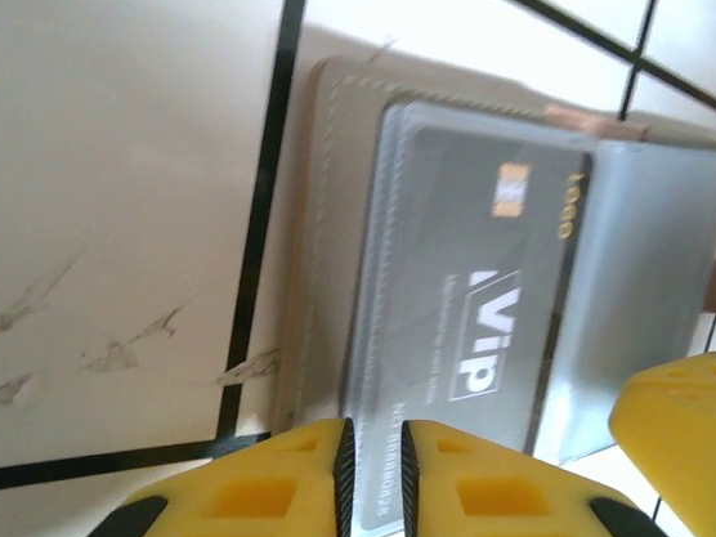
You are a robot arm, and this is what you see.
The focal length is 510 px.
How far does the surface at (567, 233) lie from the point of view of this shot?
Roughly 12.1 cm.
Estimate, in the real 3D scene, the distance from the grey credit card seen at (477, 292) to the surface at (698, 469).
Roughly 6.6 cm.
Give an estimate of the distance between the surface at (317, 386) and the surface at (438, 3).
Roughly 7.9 cm.
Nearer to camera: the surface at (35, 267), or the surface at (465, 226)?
The surface at (35, 267).
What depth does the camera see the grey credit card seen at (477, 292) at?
Roughly 11.1 cm.
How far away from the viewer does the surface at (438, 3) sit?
Roughly 9.8 cm.
